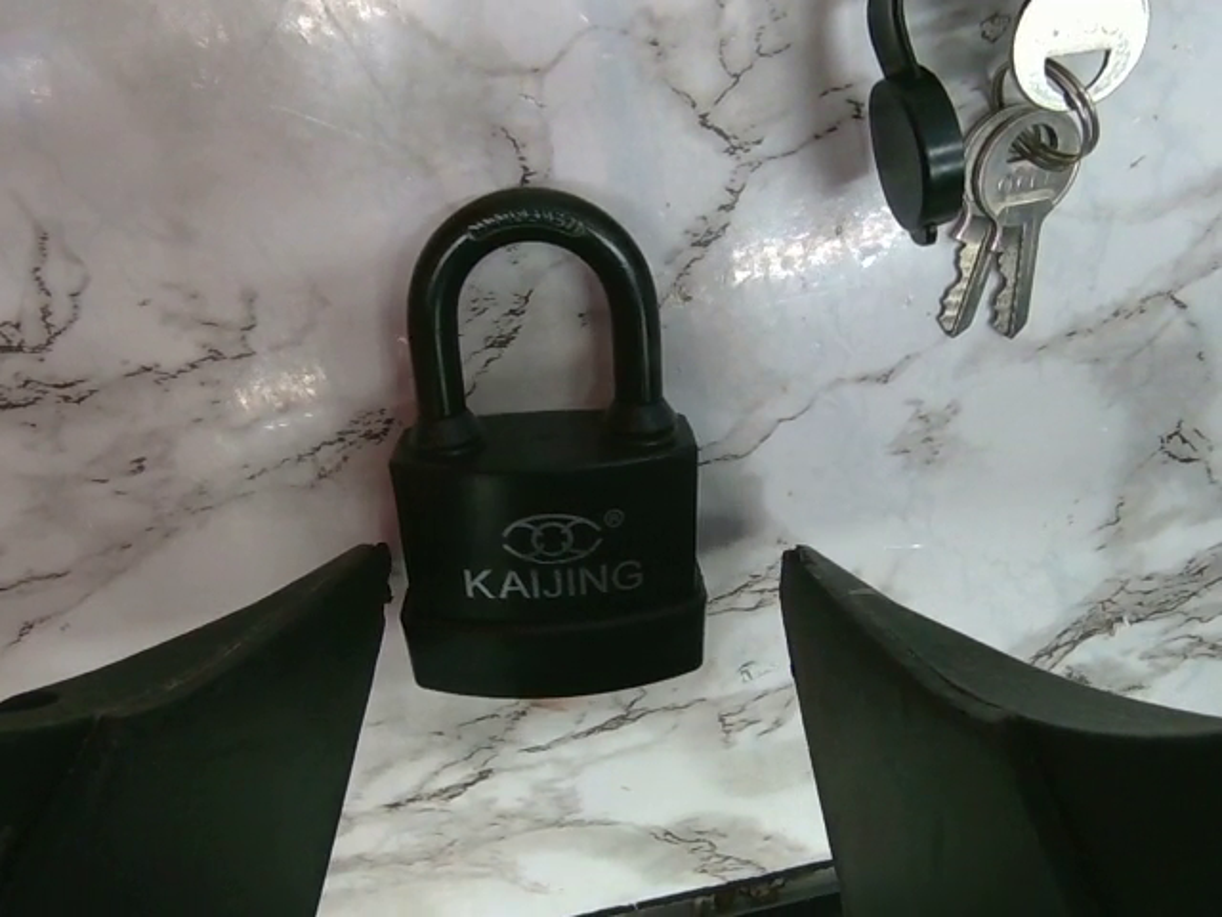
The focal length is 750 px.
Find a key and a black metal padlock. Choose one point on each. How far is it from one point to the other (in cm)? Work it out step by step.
Key: pixel (1058, 39), depth ≈ 10.5 cm
Black metal padlock: pixel (548, 520), depth ≈ 12.4 cm
Gap across the image ≈ 10.1 cm
Depth gap = 12.4 − 10.5 = 1.9 cm
Distance = √(gap across the image² + depth gap²) = √(10.1² + 1.9²) = 10.3 cm
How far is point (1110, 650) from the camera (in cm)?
19.3
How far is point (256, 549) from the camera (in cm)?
15.2
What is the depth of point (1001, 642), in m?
0.187
